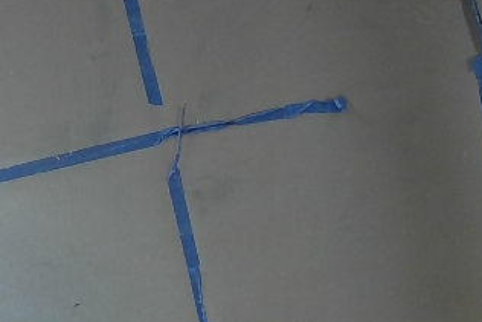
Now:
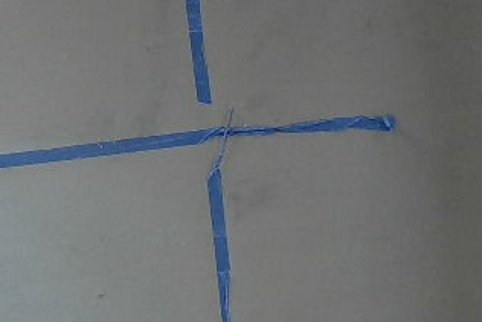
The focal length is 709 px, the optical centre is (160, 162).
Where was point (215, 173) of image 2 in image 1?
[175, 172]
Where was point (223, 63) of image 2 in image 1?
[170, 63]
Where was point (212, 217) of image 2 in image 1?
[177, 216]
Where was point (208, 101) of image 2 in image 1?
[159, 102]
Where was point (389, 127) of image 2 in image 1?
[341, 108]
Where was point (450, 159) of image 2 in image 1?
[405, 133]
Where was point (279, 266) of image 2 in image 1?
[248, 256]
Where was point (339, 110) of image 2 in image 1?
[290, 97]
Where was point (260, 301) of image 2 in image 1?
[233, 292]
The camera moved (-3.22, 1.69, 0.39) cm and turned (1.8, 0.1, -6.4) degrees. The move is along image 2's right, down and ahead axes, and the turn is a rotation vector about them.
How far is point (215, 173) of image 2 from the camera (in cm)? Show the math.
In image 1: (175, 172)
Lens distortion: small
Corrected for the turn = (175, 172) rotated by (-1.8, -0.1, 6.4) degrees = (171, 196)
Parallax in x = 171 − 215 = -44 px
Pixels from centre = 171 − 160 = 11 px
Depth = (focal length × move right − pixels from centre × move ahead) / parallax = (709 × (-3.22) − 11 × 0.39) / (-44) = (-2282.98 − 4.29) / (-44) = -2287.27 / (-44) = 52.0 cm
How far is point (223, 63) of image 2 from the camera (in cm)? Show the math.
In image 1: (170, 63)
Lens distortion: small
Corrected for the turn = (170, 63) rotated by (-1.8, -0.1, 6.4) degrees = (178, 87)
Parallax in x = 178 − 223 = -45 px
Pixels from centre = 178 − 160 = 18 px
Depth = (focal length × move right − pixels from centre × move ahead) / parallax = (709 × (-3.22) − 18 × 0.39) / (-45) = (-2282.98 − 7.02) / (-45) = -2290 / (-45) = 50.9 cm
